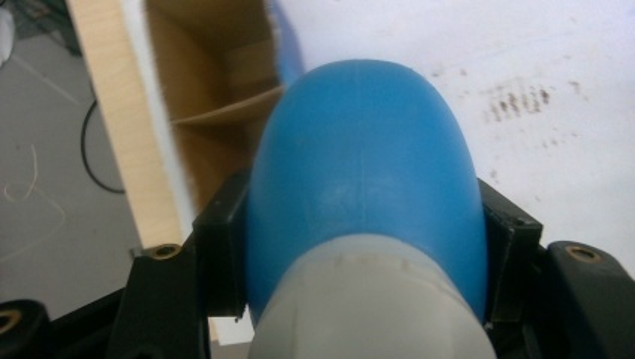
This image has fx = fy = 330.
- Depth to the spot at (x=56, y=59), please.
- Approx. 115.4 centimetres.
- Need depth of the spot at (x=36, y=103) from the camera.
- Approx. 118.9 centimetres.
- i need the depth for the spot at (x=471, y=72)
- Approx. 37.9 centimetres.
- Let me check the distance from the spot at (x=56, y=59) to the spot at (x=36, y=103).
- Approx. 18.6 centimetres.
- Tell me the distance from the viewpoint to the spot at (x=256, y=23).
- Approx. 35.4 centimetres.
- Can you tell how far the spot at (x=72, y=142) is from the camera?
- Approx. 118.8 centimetres.
